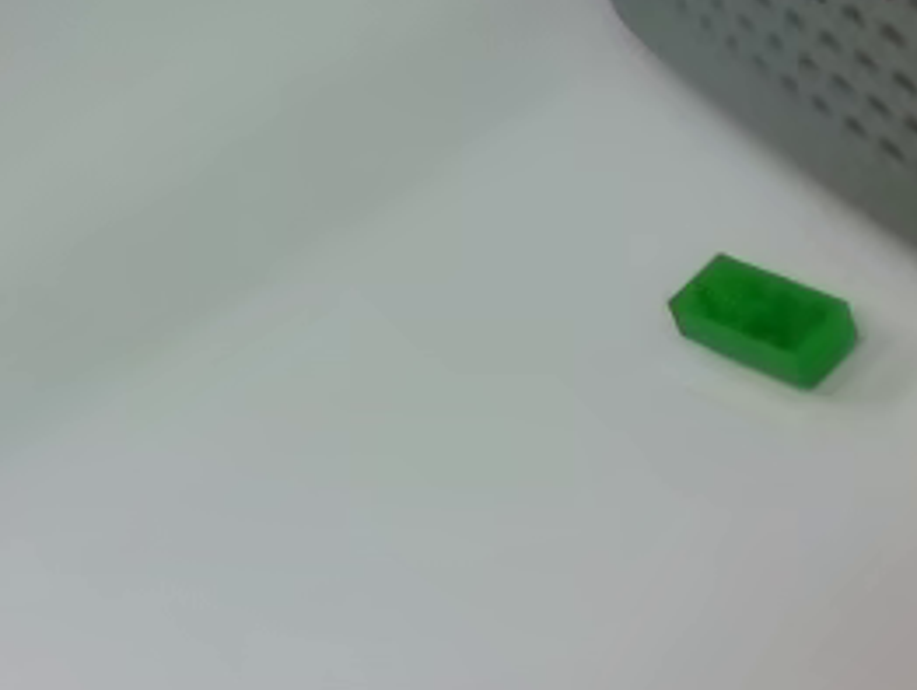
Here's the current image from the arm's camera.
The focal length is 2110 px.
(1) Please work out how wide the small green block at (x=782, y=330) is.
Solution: 1.7 cm
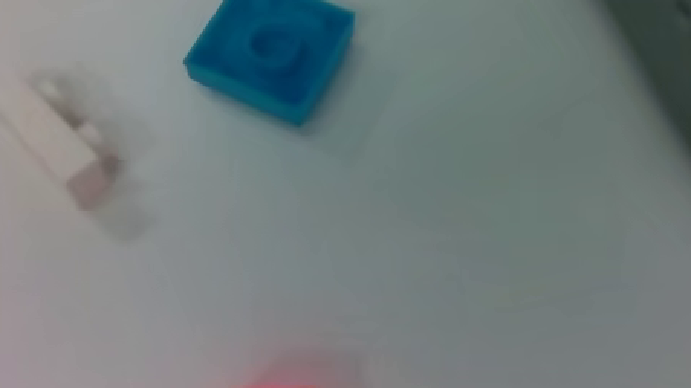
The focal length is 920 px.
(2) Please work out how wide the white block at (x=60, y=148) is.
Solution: 1.0 cm
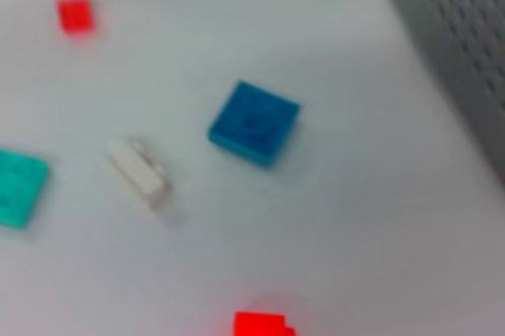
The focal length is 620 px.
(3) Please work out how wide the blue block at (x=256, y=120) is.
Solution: 3.0 cm
